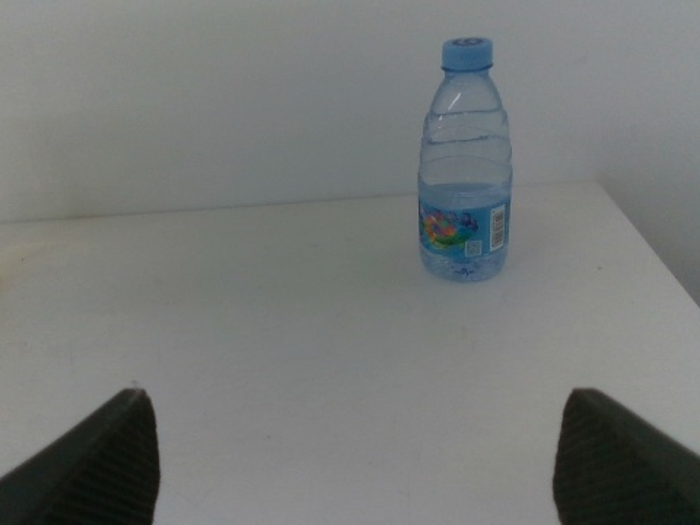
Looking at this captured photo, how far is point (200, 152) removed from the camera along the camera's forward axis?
617 mm

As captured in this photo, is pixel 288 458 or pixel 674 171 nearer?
pixel 288 458

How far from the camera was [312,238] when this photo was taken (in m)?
0.574

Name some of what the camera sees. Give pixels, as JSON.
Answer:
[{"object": "water bottle", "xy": [465, 166]}]

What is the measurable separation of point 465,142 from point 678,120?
0.268 metres

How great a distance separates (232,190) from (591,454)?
561 mm

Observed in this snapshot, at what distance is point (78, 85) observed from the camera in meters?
0.583

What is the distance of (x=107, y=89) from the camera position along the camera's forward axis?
0.586 meters

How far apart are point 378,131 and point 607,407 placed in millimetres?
523

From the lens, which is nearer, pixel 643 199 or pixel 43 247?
pixel 43 247

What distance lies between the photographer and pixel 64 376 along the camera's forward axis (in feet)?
1.365

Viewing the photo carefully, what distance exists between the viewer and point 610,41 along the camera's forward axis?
22.57 inches

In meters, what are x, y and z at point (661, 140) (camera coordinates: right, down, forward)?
(0.280, -0.110, 0.615)

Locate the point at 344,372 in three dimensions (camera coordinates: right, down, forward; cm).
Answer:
(-0.3, 6.8, 40.5)

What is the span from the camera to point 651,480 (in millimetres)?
90

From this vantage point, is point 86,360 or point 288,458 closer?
point 288,458

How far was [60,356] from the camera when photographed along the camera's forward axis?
1.434 ft

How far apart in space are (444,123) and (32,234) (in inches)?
16.22
